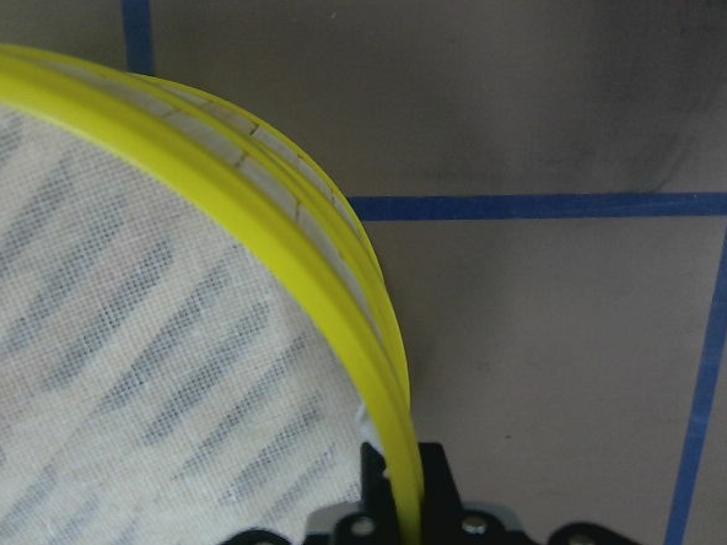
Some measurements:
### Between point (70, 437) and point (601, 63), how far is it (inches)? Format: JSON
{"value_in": 8.7}

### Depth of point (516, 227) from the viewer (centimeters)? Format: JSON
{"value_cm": 23.6}

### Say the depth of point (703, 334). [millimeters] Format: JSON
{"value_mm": 257}

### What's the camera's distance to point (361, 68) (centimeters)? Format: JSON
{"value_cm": 21.3}

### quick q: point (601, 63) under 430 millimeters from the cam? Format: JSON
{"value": true}

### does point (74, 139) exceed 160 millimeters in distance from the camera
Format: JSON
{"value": false}

